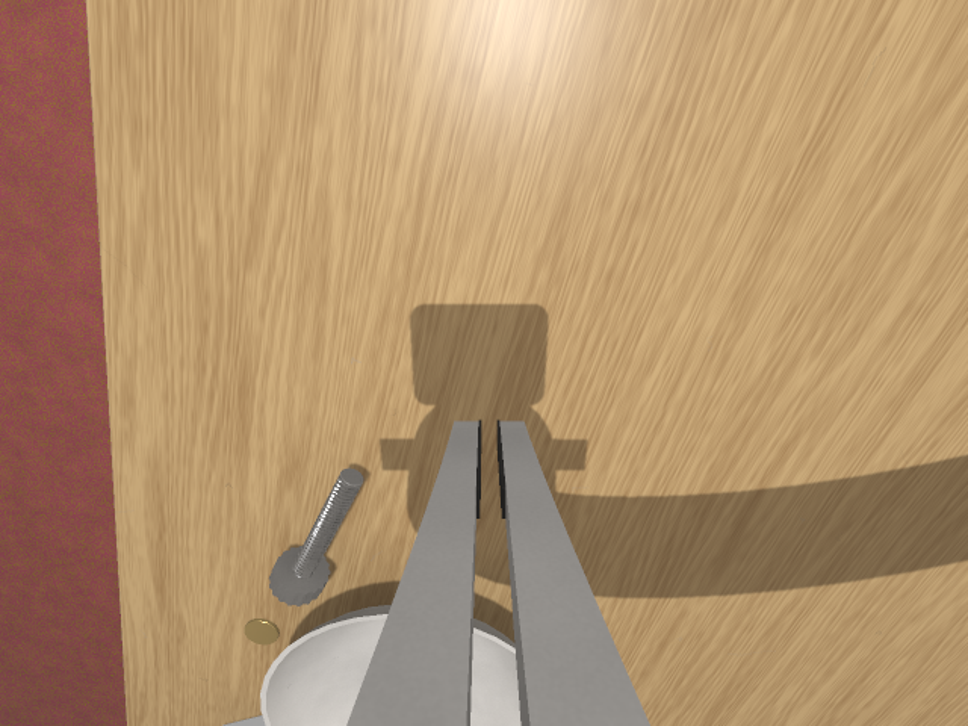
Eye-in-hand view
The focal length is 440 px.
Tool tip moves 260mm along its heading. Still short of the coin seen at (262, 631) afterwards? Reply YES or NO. NO
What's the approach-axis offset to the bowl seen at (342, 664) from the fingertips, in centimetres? approximately 10.3cm
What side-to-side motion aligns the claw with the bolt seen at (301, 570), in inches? left 3.8in
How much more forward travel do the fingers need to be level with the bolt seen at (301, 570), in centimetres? approximately 7.6cm
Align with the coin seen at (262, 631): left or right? left
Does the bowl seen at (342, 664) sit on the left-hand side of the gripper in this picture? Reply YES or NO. YES
